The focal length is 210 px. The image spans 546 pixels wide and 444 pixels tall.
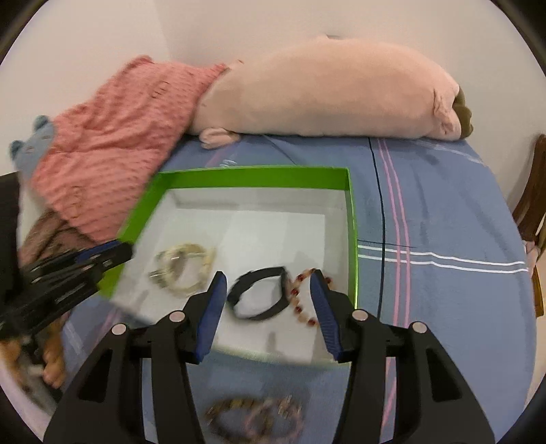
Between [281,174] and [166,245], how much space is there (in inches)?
7.84

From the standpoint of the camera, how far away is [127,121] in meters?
0.354

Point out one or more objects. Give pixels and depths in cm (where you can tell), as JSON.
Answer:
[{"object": "red bead bracelet", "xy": [300, 301]}, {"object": "black watch", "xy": [259, 297], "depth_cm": 22.5}, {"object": "long pink plush", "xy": [324, 95], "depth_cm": 32.7}, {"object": "blue sheet", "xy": [426, 212], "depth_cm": 25.3}]

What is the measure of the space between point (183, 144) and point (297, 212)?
0.388 metres

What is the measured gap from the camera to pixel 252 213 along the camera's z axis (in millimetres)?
305

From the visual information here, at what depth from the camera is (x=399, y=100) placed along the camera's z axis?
0.937 ft

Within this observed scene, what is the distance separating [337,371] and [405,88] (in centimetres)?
45.2

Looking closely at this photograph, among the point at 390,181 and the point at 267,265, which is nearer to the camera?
the point at 267,265

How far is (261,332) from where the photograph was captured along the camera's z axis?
0.653ft

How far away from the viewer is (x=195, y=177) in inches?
11.21

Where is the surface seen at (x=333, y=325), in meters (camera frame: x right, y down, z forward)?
(0.025, 0.041, 0.074)

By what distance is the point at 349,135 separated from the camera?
391 mm

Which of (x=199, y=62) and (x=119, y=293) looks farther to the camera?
(x=199, y=62)

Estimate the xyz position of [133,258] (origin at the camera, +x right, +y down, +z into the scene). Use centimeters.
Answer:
(-19.0, 4.9, 24.7)

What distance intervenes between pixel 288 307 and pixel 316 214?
5.19 inches

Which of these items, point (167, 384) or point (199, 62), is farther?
point (199, 62)

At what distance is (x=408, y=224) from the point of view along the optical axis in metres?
0.247

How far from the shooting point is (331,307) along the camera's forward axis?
8.1 cm
